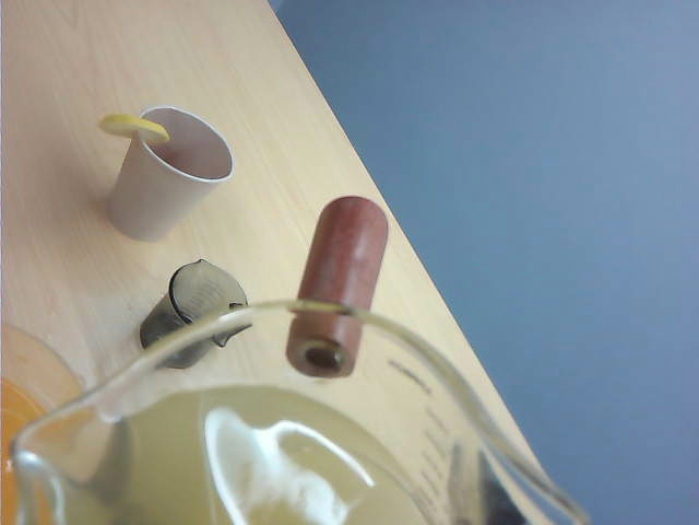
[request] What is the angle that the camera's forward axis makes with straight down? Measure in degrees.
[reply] 56 degrees
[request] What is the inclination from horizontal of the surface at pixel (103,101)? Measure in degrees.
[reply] 0 degrees
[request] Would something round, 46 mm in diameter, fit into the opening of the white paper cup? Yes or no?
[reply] yes
